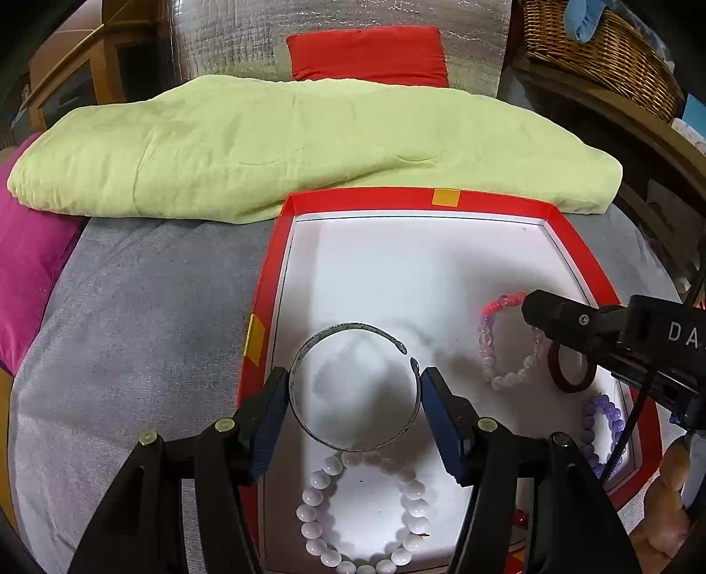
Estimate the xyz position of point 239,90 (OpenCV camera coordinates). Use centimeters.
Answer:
(-15.8, -29.5, 26.6)

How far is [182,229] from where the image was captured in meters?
0.227

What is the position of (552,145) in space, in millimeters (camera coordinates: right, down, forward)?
(257, -201, 231)

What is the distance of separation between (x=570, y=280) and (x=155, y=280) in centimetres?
36.6

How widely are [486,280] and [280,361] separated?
151 mm

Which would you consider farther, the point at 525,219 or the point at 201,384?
the point at 525,219

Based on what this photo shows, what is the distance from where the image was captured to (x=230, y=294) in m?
0.183

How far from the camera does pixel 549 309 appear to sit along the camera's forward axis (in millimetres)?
103

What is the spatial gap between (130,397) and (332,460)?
143 millimetres

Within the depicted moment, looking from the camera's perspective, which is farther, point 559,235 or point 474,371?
point 559,235

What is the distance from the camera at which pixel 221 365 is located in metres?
0.151

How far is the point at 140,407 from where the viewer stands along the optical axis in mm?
127

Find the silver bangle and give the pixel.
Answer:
[353, 389]

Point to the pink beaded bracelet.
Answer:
(490, 349)

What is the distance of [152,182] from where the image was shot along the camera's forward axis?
172mm

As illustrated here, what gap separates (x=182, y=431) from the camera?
0.404ft

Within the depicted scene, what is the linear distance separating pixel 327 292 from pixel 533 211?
0.218 metres

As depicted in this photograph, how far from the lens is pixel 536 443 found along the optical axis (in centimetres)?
6.5

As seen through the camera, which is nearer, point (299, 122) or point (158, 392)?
point (158, 392)
